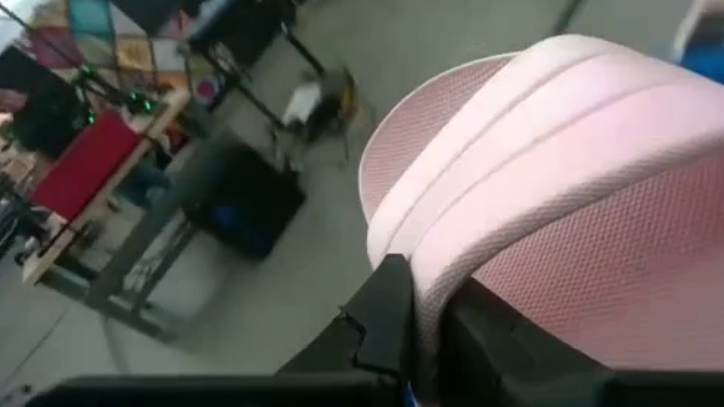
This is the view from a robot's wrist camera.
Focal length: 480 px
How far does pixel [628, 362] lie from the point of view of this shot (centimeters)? It's roughly 13.3 centimeters from the lens.
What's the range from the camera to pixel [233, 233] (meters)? 2.599 meters, roughly.
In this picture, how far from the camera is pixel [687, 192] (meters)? The depth is 0.124 meters.
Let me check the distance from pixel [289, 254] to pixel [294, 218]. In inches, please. Approximately 10.2 inches.
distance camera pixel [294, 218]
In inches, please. Around 109.3 inches.
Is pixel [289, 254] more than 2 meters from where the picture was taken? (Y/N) Y
